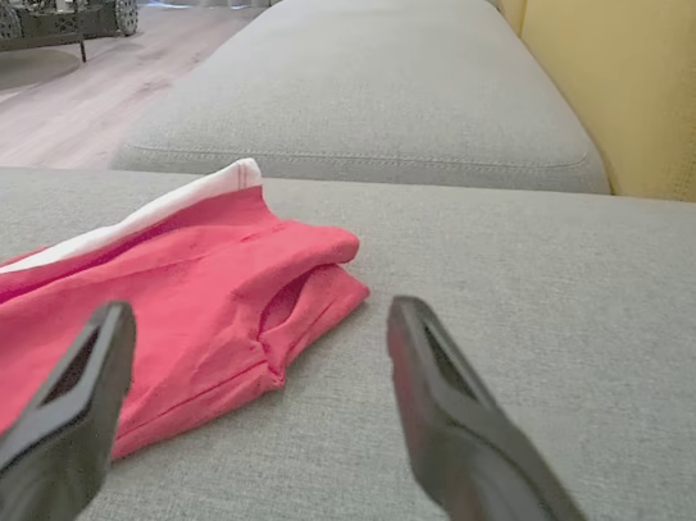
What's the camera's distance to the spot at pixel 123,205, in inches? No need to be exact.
18 in
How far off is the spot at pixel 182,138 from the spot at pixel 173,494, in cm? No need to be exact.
52 cm
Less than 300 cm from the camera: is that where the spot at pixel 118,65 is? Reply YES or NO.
YES
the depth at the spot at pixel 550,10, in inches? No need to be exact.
45 in
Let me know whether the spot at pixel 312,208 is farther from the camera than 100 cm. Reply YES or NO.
NO
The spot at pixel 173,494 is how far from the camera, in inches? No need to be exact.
10 in
